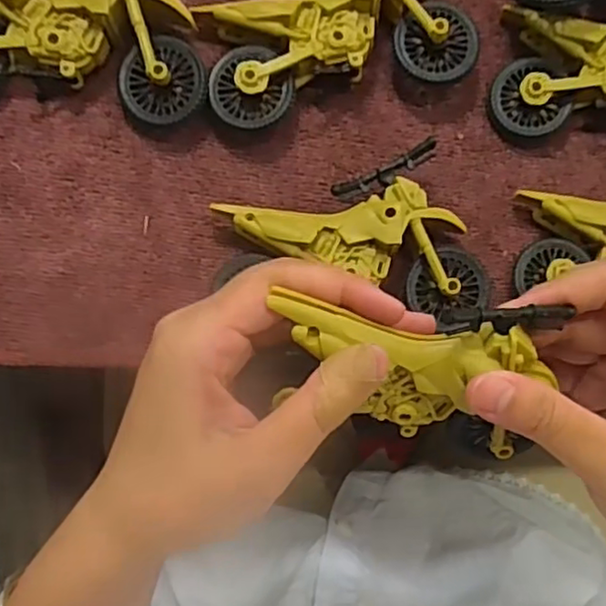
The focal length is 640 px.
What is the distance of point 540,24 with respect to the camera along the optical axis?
0.307m

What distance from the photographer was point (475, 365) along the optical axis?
0.215 meters

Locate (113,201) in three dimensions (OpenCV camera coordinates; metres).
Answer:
(-0.081, -0.040, 0.299)

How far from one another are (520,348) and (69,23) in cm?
22.5

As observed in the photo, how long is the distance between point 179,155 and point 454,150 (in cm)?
12.3

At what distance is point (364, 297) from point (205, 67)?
0.473 feet

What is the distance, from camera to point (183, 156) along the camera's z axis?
12.00 inches

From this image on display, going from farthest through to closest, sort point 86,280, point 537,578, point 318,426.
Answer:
point 537,578 → point 86,280 → point 318,426

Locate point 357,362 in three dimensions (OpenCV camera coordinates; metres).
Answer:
(0.017, 0.019, 0.200)

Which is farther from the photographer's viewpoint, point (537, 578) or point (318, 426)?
point (537, 578)

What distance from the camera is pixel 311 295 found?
209mm

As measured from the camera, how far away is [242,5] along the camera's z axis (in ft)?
1.000

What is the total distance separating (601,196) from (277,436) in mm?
206

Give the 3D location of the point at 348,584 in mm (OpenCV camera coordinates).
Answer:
(26, 163, 348)

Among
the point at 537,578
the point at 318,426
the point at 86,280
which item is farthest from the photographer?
the point at 537,578

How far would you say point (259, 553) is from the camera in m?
0.383

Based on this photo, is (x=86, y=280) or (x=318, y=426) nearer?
(x=318, y=426)

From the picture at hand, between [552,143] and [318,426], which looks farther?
[552,143]

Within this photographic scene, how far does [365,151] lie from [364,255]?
5.4cm

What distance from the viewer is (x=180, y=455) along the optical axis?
19.5 cm

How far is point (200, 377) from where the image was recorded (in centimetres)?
19.7

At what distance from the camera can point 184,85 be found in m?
0.301

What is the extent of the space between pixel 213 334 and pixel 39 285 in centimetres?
12.4
